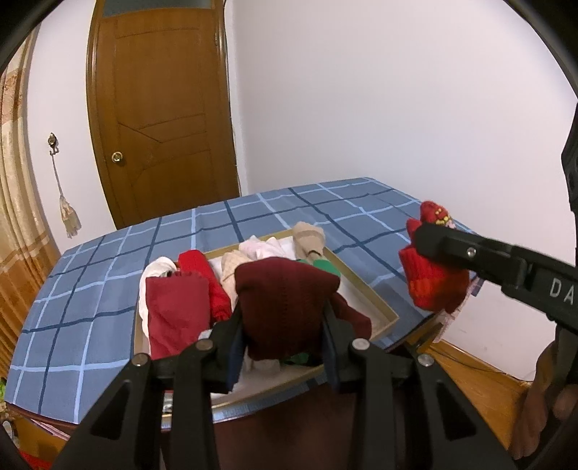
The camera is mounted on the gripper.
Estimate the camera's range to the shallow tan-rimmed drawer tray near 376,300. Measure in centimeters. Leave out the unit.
26.5
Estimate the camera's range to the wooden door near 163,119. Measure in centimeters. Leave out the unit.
99.2
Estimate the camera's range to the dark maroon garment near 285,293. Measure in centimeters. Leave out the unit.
9.3
